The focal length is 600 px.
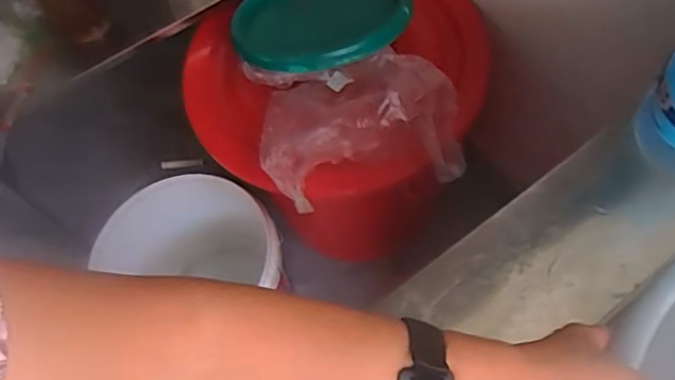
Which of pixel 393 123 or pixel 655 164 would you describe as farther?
pixel 393 123

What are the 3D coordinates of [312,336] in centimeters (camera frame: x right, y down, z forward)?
(-1.3, 8.0, 34.7)

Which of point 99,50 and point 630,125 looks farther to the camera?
point 99,50

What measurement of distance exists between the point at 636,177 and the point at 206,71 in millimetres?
744

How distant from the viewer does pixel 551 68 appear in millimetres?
1092

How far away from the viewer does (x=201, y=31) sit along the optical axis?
3.416ft

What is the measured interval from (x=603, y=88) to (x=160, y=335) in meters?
0.966

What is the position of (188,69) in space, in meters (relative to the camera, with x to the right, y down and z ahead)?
(-0.265, -0.219, 1.066)

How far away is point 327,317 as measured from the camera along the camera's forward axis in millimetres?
354

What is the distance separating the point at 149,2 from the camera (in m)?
1.051

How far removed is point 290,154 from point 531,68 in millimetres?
556

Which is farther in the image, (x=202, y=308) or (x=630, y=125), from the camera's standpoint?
(x=630, y=125)

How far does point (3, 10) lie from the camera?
87.8 centimetres

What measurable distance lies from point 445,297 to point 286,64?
46.7 centimetres

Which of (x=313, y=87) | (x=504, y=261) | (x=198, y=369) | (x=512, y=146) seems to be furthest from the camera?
(x=512, y=146)

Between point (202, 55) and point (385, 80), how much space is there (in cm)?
40.0

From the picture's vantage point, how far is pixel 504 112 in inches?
46.82

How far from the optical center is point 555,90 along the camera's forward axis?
110.7 cm

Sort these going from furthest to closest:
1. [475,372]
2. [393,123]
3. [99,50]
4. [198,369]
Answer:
[99,50]
[393,123]
[475,372]
[198,369]

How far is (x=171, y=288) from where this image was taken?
324 millimetres

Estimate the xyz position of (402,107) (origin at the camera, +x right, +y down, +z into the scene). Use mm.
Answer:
(87, -111, 784)

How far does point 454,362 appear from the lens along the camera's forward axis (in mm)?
370

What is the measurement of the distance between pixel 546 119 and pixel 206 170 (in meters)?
0.646
